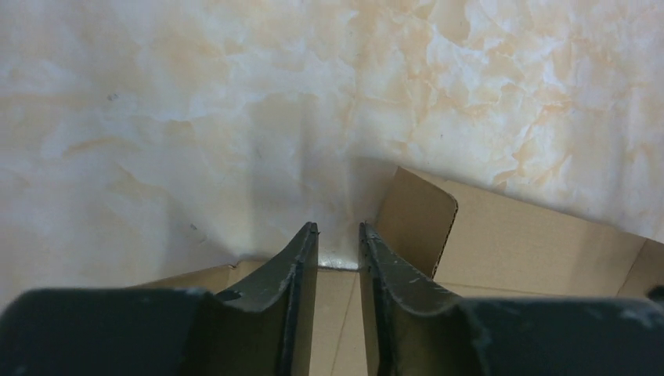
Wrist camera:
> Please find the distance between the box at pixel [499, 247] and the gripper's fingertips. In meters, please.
~0.120 m.
